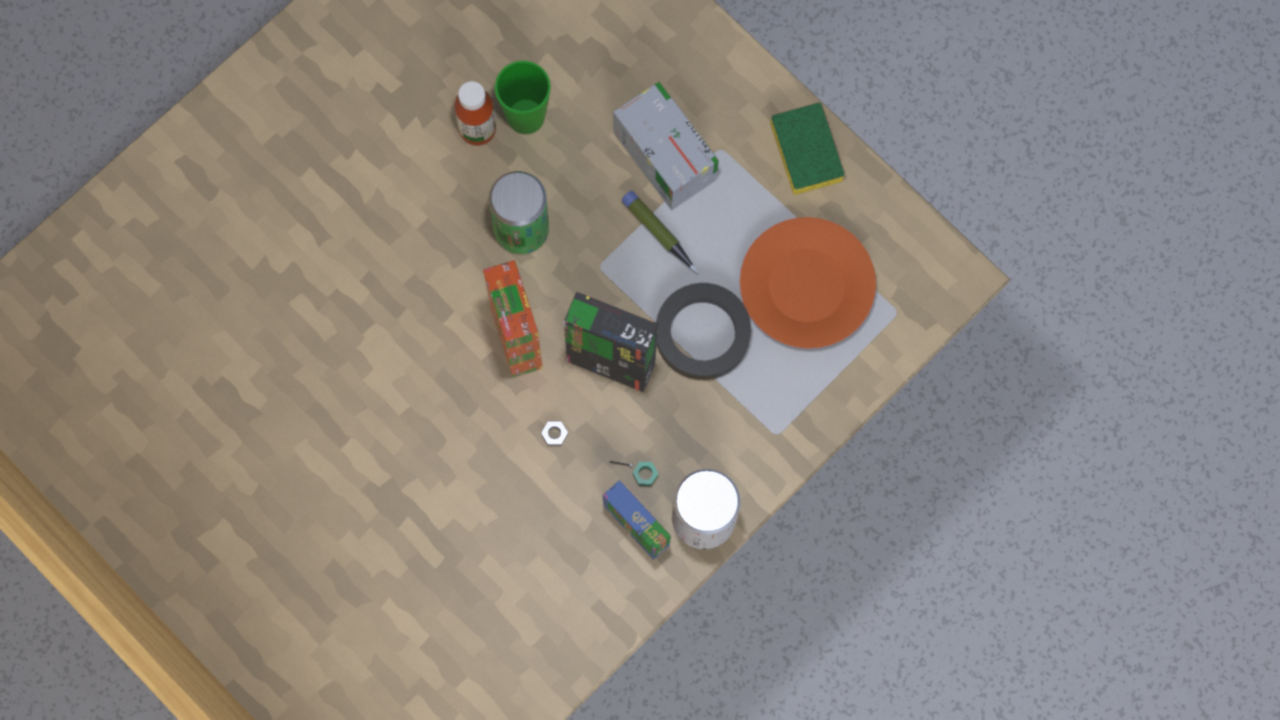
what is distance of the box at 665,145 to the camera
No need to be exact. Tell me briefly.
Estimated at 269 centimeters.

Looking at this photo, what's the depth of the marker at 656,227? No need to be exact. Tell me briefly.
272 centimeters.

Depth reading at the can at 519,212? No need to be exact. Tell me briefly.
Around 262 centimeters.

How much distance separates the camera from the surface at 494,269? No need to be exact. Answer in a sentence.
Its depth is about 255 centimeters.

What is the true 3D distance from the box at 665,145 to the can at 519,212? No need to be exact. Answer in a sentence.
I get 20 centimeters.

